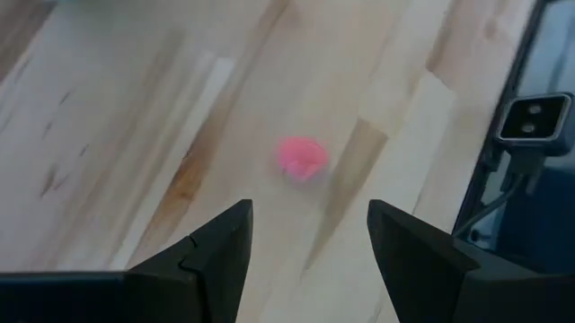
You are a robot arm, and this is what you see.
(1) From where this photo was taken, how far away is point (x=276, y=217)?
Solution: About 18.9 cm
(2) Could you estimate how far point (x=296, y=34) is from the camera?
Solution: About 19.4 cm
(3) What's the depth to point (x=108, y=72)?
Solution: About 15.1 cm
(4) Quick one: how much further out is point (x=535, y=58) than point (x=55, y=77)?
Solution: About 16.3 cm
